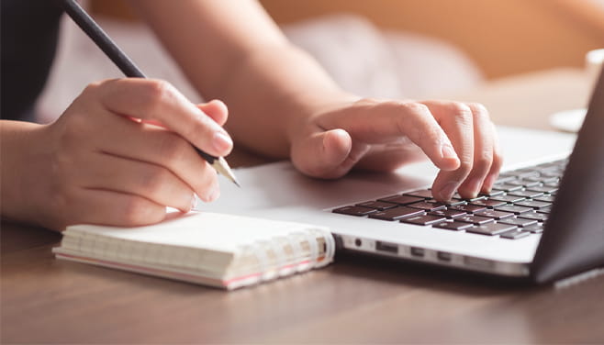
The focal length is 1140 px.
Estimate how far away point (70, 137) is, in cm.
66.6
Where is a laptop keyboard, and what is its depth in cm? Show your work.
Location: (478, 213)
Edges: (333, 211), (553, 196)
Size in the image = √((553 - 333)² + (211 - 196)²) = 221 px
Physical size ≈ 13.2 cm
Distance = focal length × physical size / size in the image = 1140 × 13.2 / 221 = 68.1 cm
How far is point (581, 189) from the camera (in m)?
0.555
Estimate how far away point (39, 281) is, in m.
0.608
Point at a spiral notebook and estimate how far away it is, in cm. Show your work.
Location: (204, 248)
Edges: (55, 248), (333, 250)
Size in the image = √((333 - 55)² + (250 - 248)²) = 278 px
Physical size ≈ 14.9 cm
Distance = focal length × physical size / size in the image = 1140 × 14.9 / 278 = 61.1 cm
